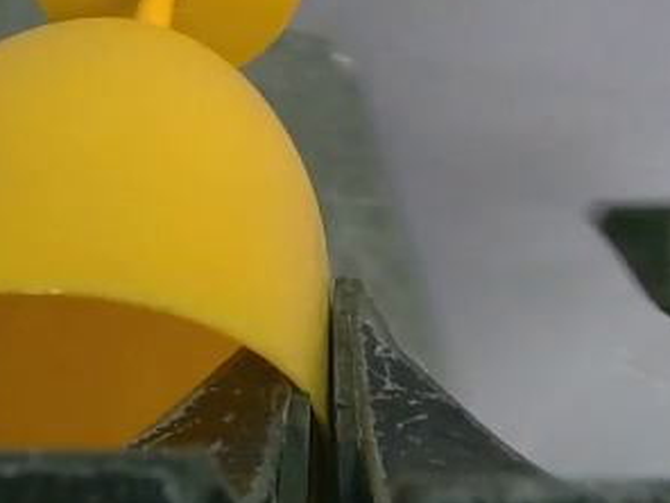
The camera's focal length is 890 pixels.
Q: Compute the depth of pixel (41, 386) in camera coordinates.
A: roughly 158 millimeters
Q: In this picture, how far from the camera is pixel (623, 427)?
A: roughly 924 millimeters
Q: Which is closer to the camera if you compare pixel (469, 125) and pixel (666, 82)?
A: pixel (666, 82)
